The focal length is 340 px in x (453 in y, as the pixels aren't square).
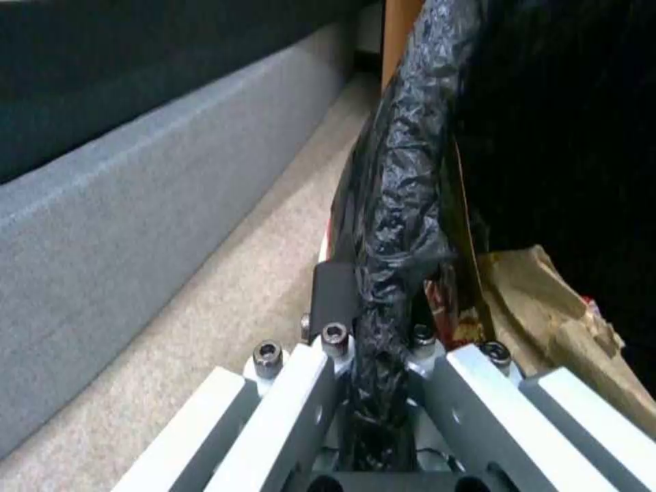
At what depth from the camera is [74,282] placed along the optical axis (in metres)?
0.34

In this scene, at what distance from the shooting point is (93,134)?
1.160 feet

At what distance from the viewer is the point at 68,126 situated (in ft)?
1.08

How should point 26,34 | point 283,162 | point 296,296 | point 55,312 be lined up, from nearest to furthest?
point 26,34, point 55,312, point 296,296, point 283,162

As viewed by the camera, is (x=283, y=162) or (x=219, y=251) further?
(x=283, y=162)

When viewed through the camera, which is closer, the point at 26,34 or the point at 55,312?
the point at 26,34

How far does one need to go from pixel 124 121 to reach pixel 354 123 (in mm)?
552

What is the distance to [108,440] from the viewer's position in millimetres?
342

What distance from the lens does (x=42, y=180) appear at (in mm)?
312

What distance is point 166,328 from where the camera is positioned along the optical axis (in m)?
0.43

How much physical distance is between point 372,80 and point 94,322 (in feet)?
2.87

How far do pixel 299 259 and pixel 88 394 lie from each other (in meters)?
0.29

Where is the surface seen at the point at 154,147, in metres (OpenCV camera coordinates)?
(-0.208, -0.089, 0.393)

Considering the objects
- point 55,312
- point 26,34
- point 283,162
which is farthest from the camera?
point 283,162

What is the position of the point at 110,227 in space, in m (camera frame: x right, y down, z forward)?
(-0.242, -0.018, 0.365)

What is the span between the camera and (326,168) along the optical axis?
692mm

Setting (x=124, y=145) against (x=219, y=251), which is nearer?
(x=124, y=145)

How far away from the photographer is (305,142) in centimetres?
73.9

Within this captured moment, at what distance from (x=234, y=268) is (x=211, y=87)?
198 mm

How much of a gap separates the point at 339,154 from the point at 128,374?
19.81 inches

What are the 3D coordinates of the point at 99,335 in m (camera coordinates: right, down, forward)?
(-0.264, 0.075, 0.379)

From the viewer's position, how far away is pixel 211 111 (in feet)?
1.51

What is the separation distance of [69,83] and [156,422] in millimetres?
269
